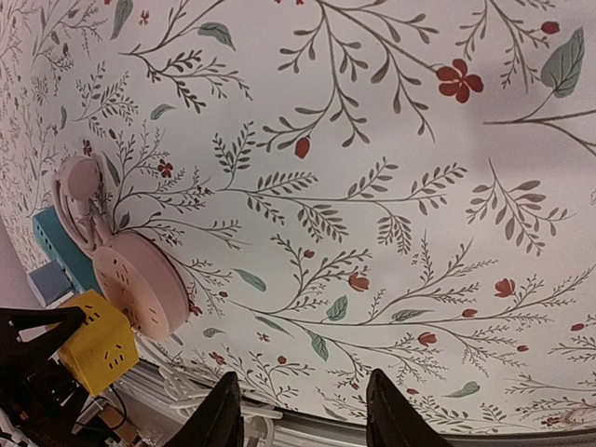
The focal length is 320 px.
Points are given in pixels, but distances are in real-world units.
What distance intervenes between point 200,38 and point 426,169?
135mm

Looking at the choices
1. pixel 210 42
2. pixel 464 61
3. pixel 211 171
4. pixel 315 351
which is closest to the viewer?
pixel 464 61

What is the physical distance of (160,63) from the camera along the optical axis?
0.165 metres

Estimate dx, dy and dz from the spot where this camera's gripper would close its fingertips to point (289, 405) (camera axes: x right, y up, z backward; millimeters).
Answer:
(-11, -122, -174)

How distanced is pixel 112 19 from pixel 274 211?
0.180 metres

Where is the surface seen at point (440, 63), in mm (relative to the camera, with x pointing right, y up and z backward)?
(58, 65, -111)

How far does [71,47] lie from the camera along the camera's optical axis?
0.628 feet

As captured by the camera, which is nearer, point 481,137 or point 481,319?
point 481,137

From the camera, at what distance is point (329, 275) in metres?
0.180

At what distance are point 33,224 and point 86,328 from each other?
211 millimetres

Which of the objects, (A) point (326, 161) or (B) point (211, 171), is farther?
(B) point (211, 171)

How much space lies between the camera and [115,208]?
9.67 inches

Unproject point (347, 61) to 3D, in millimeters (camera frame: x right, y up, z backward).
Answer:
(21, 70, -126)

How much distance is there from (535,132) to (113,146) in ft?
0.881

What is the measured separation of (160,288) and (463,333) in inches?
8.48

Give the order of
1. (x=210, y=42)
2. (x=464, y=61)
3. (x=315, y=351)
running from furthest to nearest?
1. (x=315, y=351)
2. (x=210, y=42)
3. (x=464, y=61)

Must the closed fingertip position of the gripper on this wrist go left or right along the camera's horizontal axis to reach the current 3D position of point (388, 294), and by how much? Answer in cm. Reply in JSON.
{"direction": "right", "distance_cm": 4.9}

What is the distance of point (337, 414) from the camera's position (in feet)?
0.801

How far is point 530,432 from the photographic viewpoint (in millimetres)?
171

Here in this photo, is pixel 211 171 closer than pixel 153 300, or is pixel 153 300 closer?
pixel 211 171

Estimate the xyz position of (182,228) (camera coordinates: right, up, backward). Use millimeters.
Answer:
(-83, -5, -216)

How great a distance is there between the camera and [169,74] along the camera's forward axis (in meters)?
0.166

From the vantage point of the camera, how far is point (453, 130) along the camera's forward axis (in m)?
0.121

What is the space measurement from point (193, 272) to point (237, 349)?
3.16 inches

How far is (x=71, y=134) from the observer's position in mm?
236

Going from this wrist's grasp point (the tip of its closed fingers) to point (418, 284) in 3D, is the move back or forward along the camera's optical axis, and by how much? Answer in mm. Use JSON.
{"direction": "forward", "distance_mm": 66}

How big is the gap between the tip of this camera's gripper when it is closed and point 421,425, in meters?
0.043
